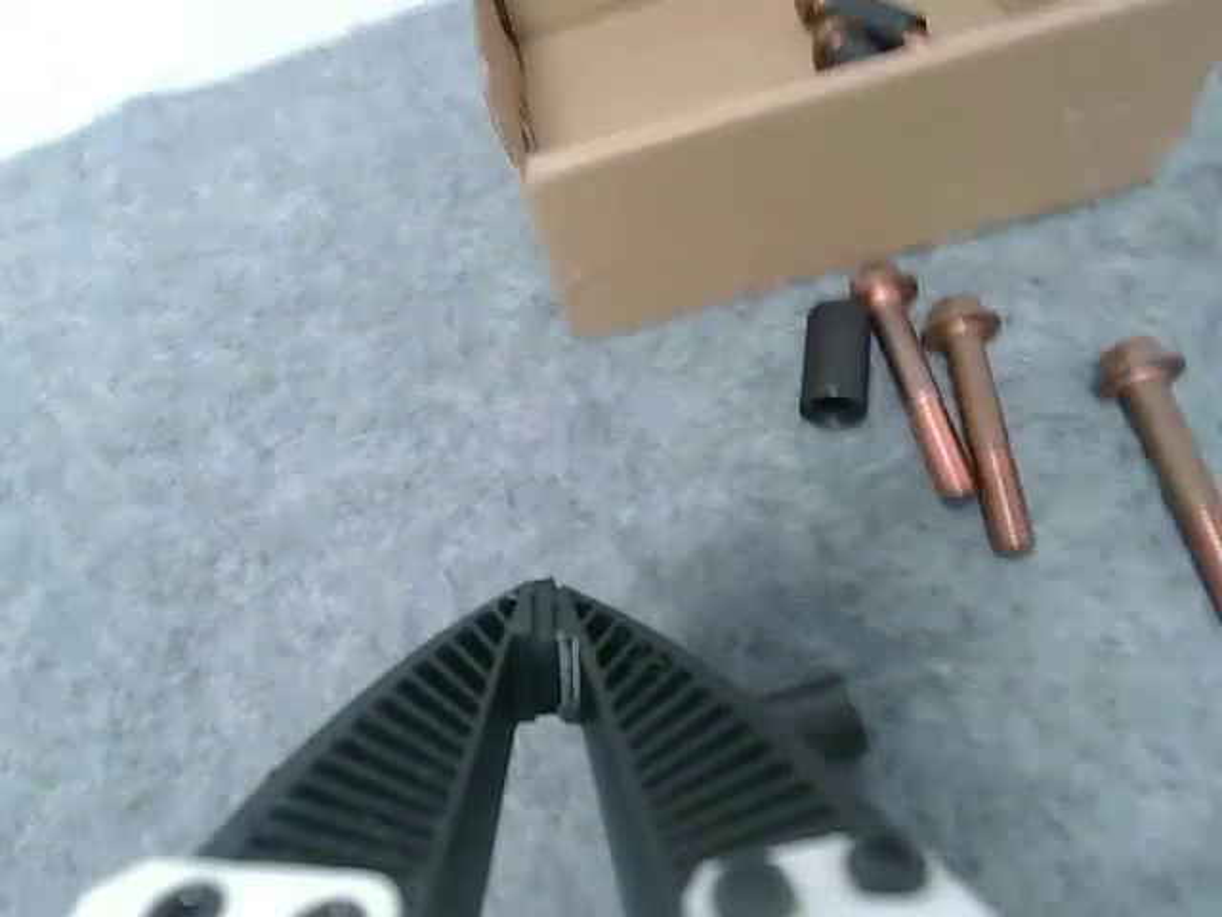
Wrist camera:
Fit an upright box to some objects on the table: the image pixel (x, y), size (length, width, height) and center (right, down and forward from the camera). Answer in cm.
- copper bolt: [959, 329], [7.1, 1.8, 1.6], [9.4, -0.9, 22.4] cm
- copper bolt: [884, 291], [7.1, 1.6, 1.6], [8.4, -2.1, 23.5] cm

